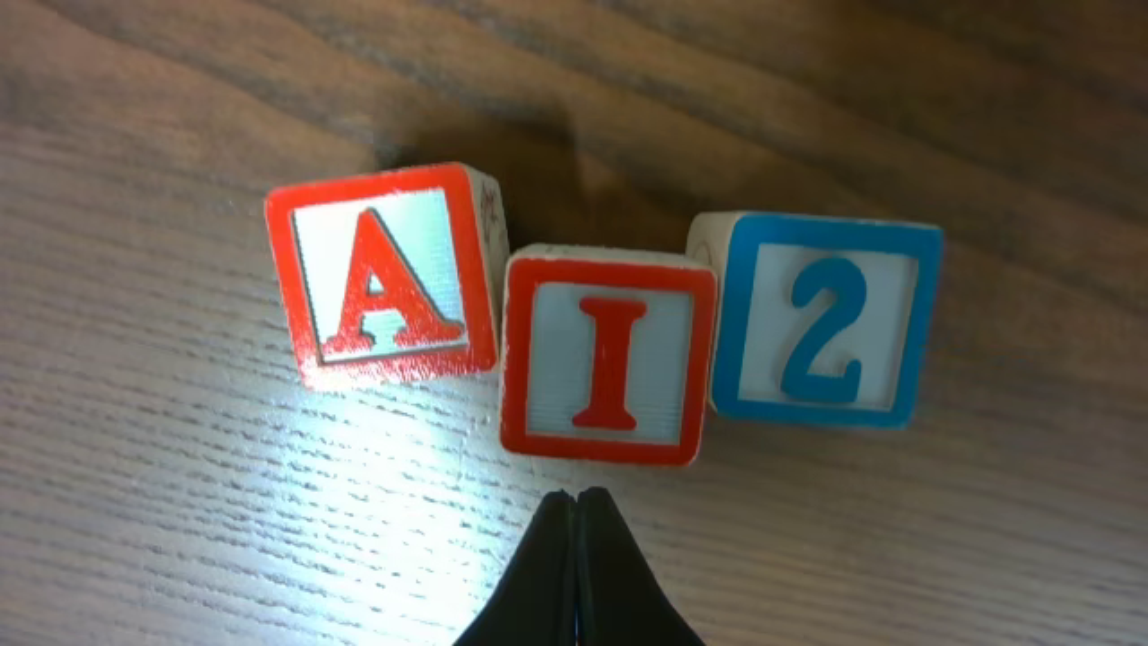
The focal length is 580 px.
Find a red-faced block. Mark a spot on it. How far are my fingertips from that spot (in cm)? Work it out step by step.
Where the fingertips would meet: at (567, 534), depth ≈ 9.5 cm
Red-faced block: at (607, 314), depth ≈ 8.4 cm
Ahead = object depth - fingertip depth = 8.4 - 9.5 = -1.1 cm
Right of the fingertips ≈ 0.6 cm
Down from the fingertips ≈ -3.6 cm
Distance = sqrt(ahead^2 + right^2 + down^2) = sqrt((-1.1)^2 + 0.6^2 + (-3.6)^2) = 3.8 cm
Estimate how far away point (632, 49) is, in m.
0.106
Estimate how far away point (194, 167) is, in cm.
11.0
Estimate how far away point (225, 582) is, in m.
0.124
